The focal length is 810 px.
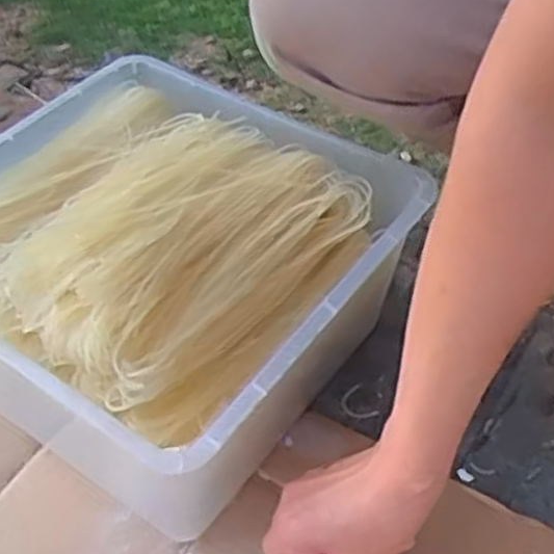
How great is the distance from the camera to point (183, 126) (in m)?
0.583

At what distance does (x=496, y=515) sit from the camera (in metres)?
0.557

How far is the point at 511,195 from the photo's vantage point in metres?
0.353

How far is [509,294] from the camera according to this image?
380 millimetres

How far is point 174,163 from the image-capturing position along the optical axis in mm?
546

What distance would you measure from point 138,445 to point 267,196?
0.642 feet

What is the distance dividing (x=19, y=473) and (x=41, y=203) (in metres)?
0.193

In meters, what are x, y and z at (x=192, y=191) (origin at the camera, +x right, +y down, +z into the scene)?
(-0.055, -0.055, 0.525)

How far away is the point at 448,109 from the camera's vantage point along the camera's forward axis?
515 millimetres

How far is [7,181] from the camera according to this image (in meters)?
0.570

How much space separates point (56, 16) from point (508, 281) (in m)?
0.814

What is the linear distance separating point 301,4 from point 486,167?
206mm

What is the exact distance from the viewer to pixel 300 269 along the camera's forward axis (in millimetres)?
543

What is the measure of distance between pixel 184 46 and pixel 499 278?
705 mm

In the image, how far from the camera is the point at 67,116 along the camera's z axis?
24.59 inches

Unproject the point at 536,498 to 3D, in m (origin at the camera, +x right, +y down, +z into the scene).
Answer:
(0.181, 0.155, 0.573)

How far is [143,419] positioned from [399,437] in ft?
0.504

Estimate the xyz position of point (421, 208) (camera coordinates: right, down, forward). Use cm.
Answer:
(9.8, -4.7, 56.6)
